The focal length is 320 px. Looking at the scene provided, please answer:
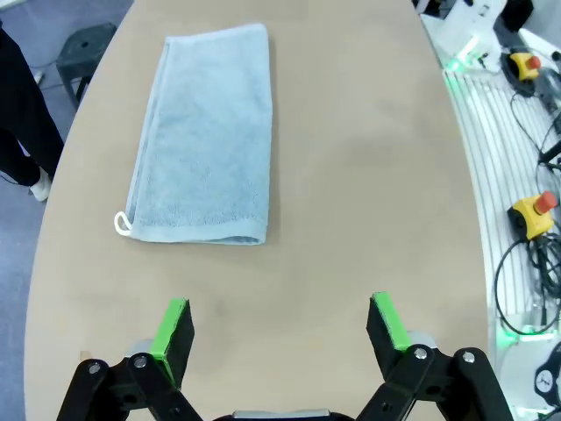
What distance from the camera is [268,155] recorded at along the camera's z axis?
0.389m

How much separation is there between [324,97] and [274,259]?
0.794 ft

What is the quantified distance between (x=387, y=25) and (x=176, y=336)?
619 millimetres

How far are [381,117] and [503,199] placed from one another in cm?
37.2

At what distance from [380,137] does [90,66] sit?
124.5 centimetres

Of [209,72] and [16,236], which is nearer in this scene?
[209,72]

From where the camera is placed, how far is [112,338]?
1.006 ft

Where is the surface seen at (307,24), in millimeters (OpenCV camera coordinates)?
(49, -338, 489)

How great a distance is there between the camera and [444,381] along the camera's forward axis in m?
0.086

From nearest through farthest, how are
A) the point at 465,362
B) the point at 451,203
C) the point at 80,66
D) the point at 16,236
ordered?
the point at 465,362, the point at 451,203, the point at 80,66, the point at 16,236

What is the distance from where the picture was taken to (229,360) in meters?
0.311

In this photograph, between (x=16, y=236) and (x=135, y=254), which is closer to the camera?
(x=135, y=254)

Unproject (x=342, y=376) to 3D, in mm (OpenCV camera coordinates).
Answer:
(68, 175, 312)

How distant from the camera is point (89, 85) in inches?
16.70

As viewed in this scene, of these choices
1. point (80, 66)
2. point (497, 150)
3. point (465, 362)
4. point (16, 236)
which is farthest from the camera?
point (16, 236)

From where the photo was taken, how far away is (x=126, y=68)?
1.430 ft

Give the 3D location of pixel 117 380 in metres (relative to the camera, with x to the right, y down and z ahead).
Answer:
(-0.054, 0.055, 0.087)

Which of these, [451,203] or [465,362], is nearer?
[465,362]

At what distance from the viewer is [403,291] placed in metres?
0.348

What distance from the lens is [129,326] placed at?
313mm

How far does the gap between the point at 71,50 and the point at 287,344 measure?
1472 mm

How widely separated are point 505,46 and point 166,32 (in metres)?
1.022

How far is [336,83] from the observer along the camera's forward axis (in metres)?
0.443
